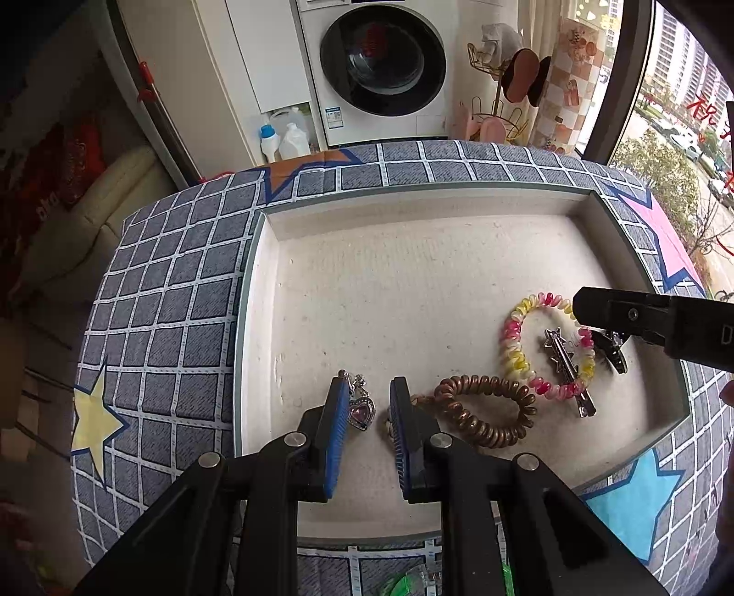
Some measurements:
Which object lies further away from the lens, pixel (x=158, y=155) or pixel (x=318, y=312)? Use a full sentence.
Looking at pixel (x=158, y=155) and pixel (x=318, y=312), the one further back is pixel (x=158, y=155).
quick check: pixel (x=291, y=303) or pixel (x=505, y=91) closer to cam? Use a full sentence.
Comparing how far pixel (x=291, y=303) and pixel (x=505, y=91) are from the camera, the nearer is pixel (x=291, y=303).
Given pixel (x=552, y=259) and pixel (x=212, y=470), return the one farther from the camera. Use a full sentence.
Between pixel (x=552, y=259) and pixel (x=212, y=470), the one lying at greater depth is pixel (x=552, y=259).
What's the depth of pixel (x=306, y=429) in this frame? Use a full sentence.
The distance from the camera to pixel (x=306, y=429) is 8.3 cm.
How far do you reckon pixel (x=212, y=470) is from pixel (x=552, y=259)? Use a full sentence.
The estimated distance from pixel (x=552, y=259) to pixel (x=212, y=470) is 24.2 cm.
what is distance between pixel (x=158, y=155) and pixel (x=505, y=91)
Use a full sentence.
The segment joining pixel (x=158, y=155) and pixel (x=505, y=91) has a length of 136.0 cm.
